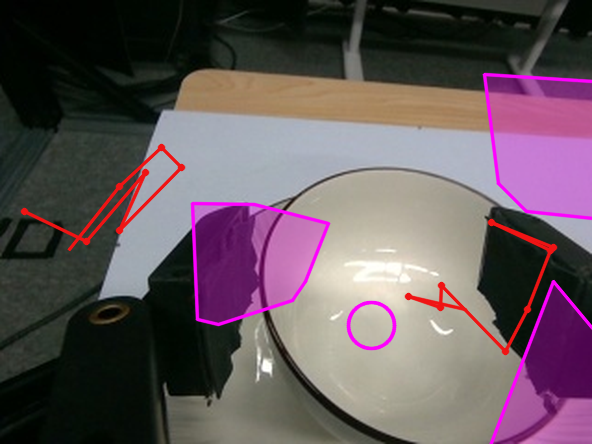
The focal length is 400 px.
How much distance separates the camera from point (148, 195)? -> about 25.1 centimetres
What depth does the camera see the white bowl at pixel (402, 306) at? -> about 20.1 centimetres
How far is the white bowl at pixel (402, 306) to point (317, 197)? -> about 7.7 centimetres
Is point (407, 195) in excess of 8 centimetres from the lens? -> yes
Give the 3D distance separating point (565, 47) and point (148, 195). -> about 226.1 centimetres
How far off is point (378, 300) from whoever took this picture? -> about 20.3 centimetres
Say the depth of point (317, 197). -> about 17.1 centimetres
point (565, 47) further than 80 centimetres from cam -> yes
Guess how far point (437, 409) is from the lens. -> about 16.8 centimetres
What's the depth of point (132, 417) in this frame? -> about 5.1 centimetres
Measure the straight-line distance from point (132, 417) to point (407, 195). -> about 15.5 centimetres
